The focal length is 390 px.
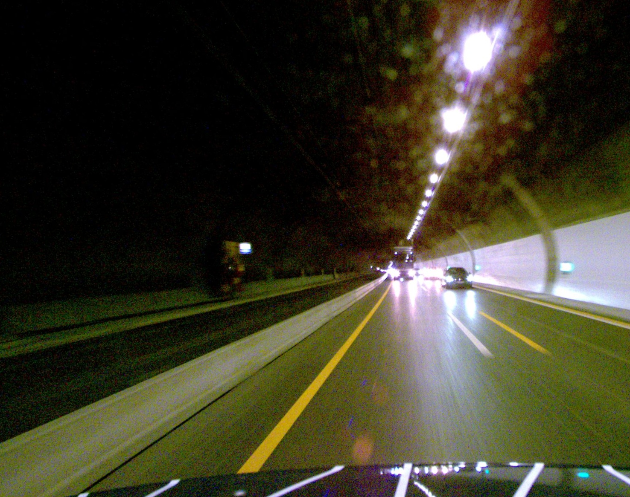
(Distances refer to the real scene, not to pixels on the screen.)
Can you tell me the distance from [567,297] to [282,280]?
2191 cm

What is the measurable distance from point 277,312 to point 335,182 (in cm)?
1359

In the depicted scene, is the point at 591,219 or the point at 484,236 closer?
the point at 591,219

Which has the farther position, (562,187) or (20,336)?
(562,187)

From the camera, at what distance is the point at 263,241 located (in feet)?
90.6

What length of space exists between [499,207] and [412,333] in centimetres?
1507

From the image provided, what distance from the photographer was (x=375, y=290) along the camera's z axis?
26.8m

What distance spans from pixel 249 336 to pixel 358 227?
43.6m

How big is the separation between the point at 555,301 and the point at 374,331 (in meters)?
8.84

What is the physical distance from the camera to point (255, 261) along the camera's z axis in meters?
27.1

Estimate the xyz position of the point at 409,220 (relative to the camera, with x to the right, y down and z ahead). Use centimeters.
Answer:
(1285, -385, 5084)

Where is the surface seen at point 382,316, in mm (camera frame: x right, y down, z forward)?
(2336, 2285, 12904)

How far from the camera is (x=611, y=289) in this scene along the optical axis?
36.1 ft

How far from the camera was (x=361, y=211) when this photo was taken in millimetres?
41982

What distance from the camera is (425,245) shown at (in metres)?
71.0

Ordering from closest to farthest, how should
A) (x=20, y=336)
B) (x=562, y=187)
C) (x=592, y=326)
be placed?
(x=592, y=326)
(x=20, y=336)
(x=562, y=187)

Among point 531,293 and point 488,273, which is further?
point 488,273

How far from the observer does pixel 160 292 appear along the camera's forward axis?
17.2 m

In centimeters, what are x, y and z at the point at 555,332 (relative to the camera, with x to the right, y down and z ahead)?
(552, 193, 789)

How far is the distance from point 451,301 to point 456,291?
20.8ft

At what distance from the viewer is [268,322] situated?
13.2 m

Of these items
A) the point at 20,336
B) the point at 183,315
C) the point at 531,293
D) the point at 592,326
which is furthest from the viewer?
the point at 531,293

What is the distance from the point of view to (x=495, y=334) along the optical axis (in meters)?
8.33
